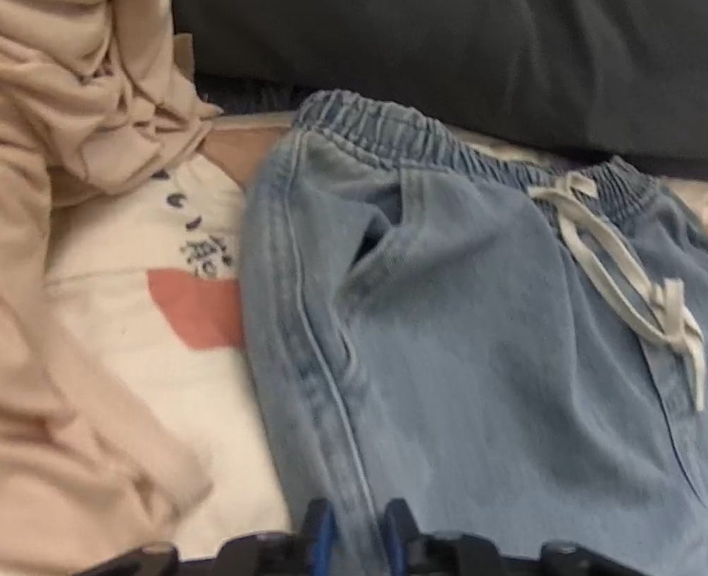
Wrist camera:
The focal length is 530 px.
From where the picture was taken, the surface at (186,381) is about 0.166 meters away.
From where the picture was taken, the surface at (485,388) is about 0.211 meters away.
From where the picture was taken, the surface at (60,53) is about 0.139 meters away.
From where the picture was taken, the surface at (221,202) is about 0.223 meters away.
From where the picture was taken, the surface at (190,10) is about 0.219 meters away.
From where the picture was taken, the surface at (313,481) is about 0.149 meters away.
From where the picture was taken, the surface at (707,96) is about 0.352 meters away.
